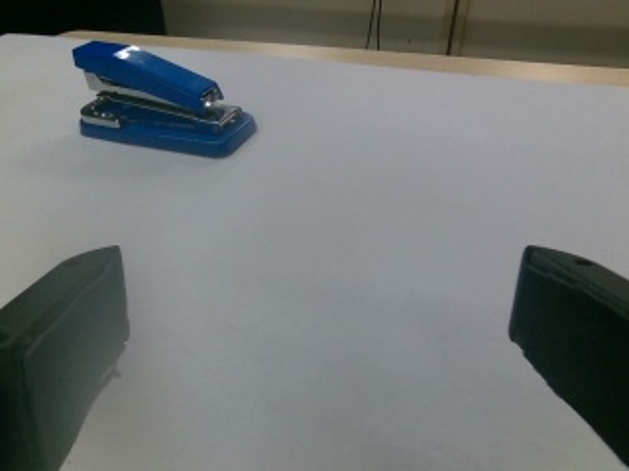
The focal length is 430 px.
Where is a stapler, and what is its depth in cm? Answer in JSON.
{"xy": [158, 110], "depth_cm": 29.3}
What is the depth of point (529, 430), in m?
0.136
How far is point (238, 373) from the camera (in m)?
0.160
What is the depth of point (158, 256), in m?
0.213
